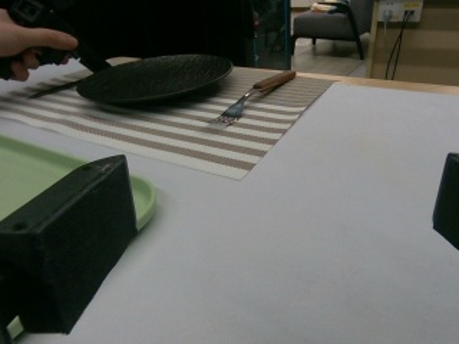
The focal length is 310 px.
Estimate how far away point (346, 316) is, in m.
0.145
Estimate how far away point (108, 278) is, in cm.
17.4
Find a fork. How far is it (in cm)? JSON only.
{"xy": [271, 82], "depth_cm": 40.0}
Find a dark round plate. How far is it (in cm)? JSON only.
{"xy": [151, 79], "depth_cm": 45.7}
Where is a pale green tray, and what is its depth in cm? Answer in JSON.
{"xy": [10, 168], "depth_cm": 27.3}
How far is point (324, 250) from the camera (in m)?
0.180
